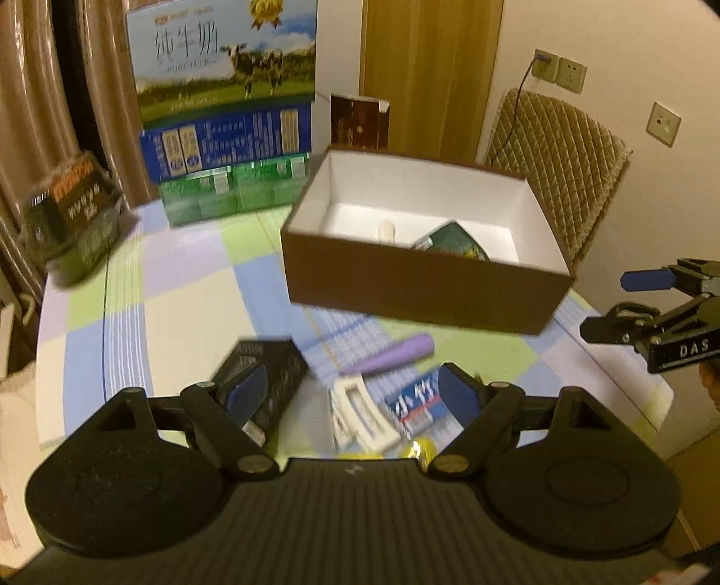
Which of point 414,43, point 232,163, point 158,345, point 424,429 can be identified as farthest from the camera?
point 414,43

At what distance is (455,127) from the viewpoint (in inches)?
37.87

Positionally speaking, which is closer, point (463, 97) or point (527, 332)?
point (527, 332)

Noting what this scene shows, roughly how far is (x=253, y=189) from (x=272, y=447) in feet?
1.333

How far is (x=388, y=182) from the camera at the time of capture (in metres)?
0.543

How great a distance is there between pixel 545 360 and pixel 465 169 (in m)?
0.316

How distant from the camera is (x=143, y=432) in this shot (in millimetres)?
63

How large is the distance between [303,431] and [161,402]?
24.8 cm

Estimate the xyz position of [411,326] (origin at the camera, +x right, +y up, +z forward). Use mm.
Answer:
(66, -45, 408)

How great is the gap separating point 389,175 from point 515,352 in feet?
1.105

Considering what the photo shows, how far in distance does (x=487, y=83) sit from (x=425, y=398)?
103.2 centimetres

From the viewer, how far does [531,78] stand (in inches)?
29.91

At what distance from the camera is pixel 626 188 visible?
67.1 centimetres

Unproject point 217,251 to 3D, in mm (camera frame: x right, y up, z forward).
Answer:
(-215, 58, 489)

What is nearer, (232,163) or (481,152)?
(232,163)

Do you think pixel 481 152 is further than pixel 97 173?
Yes

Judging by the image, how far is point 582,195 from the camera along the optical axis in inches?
28.99

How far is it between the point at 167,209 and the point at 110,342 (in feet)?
0.814

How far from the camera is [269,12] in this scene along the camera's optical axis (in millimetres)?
332

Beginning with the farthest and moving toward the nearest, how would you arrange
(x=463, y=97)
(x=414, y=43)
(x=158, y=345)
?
(x=463, y=97) > (x=414, y=43) > (x=158, y=345)

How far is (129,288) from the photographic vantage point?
1.393ft

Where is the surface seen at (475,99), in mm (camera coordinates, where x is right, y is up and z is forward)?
(386, 615, 925)

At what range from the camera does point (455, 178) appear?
51.6cm
